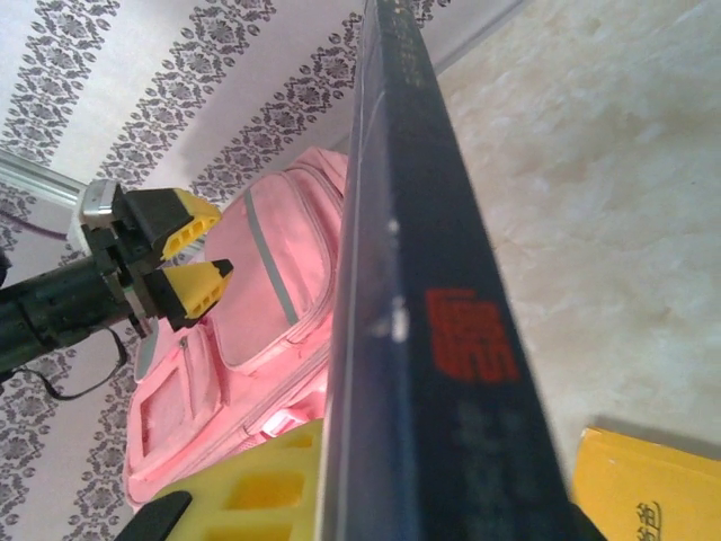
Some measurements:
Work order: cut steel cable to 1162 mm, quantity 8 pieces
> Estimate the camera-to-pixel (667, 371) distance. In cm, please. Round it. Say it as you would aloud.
Twenty-five centimetres.
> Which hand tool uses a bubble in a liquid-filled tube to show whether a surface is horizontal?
A spirit level uses a bubble to show whether a surface is horizontal.
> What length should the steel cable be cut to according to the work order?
1162 mm
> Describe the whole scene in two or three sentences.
A dark, book-like object with a red mark on its edge fills the middle of the view, with a pink backpack behind it and a black robot arm with yellow-tipped jaws on the left. A yellow item with dark writing lies at the lower right on a pale, mottled surface. The background on the left is white with bands of dark floral pattern.
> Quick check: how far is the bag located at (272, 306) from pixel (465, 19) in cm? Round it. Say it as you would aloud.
Thirty-nine centimetres.
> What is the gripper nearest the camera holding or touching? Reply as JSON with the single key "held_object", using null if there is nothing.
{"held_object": "dark book-like object"}
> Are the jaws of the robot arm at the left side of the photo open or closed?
Open
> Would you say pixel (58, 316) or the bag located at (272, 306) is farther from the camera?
The bag located at (272, 306).
